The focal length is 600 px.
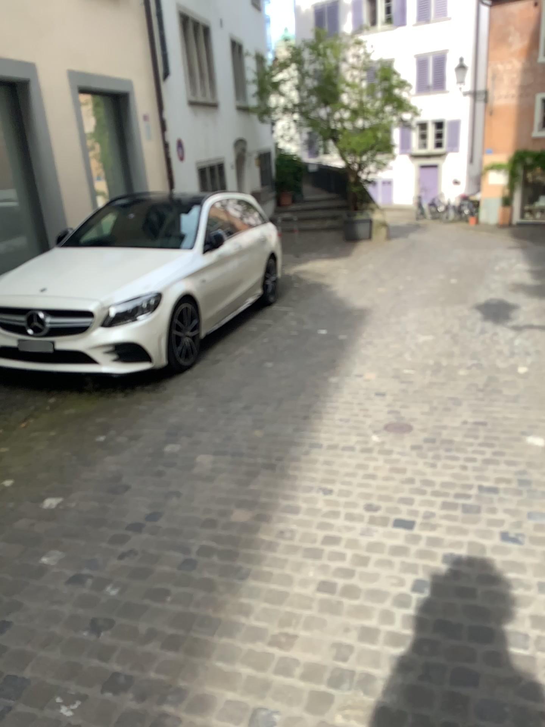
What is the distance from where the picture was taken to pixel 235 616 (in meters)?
2.18

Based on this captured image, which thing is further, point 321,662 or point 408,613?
point 408,613

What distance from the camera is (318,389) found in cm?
449

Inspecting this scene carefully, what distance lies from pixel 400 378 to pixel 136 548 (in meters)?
2.65

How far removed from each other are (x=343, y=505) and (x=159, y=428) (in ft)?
5.13

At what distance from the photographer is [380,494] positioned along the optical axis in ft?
9.69

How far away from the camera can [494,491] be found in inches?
114

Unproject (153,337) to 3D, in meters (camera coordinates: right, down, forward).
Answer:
(-0.92, -0.14, 4.67)

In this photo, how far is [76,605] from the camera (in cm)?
230

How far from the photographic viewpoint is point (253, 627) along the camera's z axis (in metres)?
2.12

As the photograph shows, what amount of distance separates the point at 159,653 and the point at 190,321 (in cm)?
323

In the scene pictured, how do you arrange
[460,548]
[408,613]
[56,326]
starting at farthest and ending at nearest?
1. [56,326]
2. [460,548]
3. [408,613]

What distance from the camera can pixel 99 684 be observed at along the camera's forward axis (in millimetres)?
1920

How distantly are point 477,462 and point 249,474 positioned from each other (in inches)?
48.0

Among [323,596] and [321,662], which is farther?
[323,596]

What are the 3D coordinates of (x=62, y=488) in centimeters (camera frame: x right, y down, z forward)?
(-113, 72, 323)

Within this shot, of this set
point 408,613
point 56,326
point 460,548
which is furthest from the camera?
point 56,326

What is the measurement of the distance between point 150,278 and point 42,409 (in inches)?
52.5

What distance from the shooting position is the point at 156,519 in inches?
113

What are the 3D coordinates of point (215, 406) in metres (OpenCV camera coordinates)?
(-0.40, 0.36, 4.29)

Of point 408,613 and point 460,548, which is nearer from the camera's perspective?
point 408,613

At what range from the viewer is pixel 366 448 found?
11.4 ft

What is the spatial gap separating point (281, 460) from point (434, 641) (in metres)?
1.52
